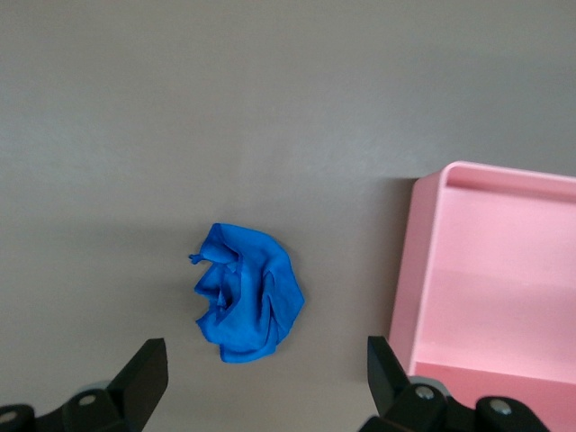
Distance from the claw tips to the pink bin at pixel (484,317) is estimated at 36 cm.
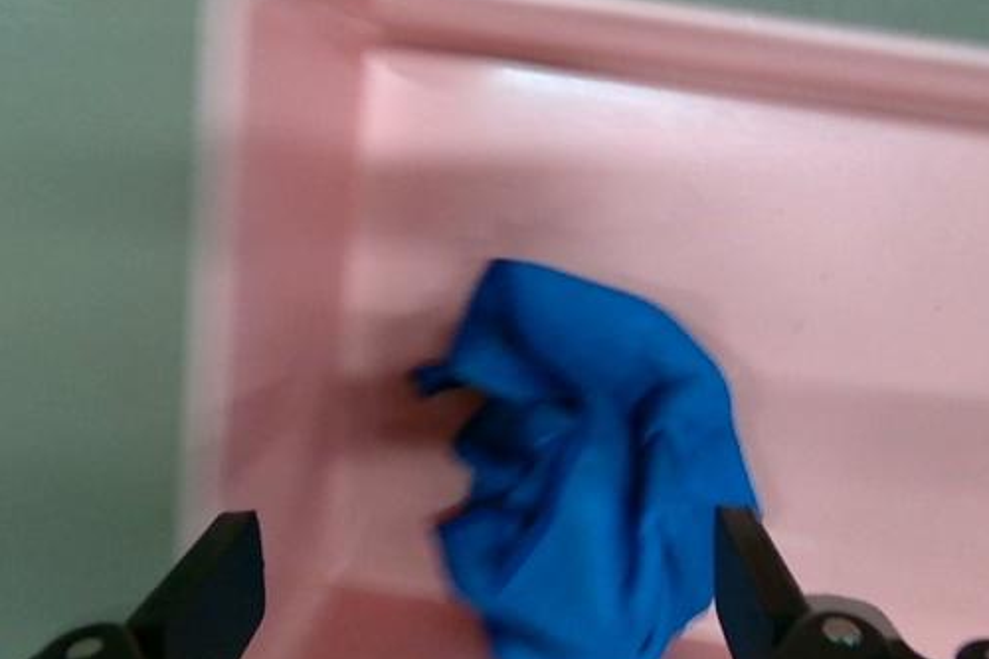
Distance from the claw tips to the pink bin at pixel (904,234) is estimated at 19 cm.
